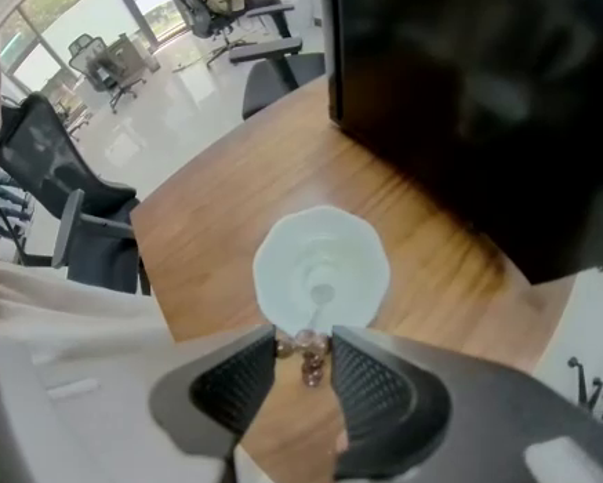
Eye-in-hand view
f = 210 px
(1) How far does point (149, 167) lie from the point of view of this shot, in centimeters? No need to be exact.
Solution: 156
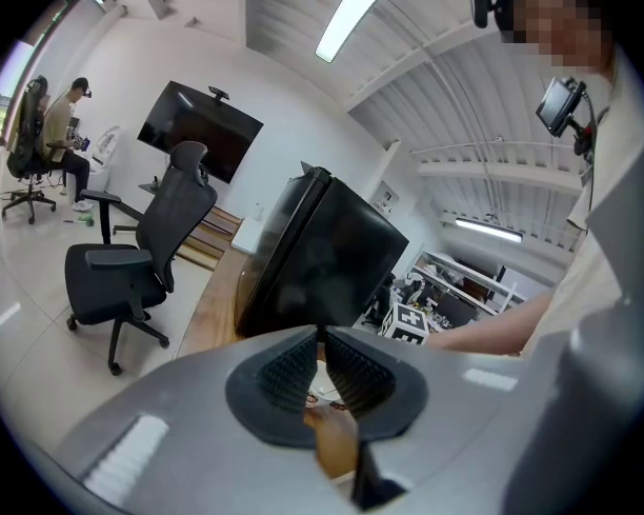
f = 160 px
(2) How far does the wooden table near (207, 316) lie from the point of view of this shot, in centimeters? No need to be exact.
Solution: 38
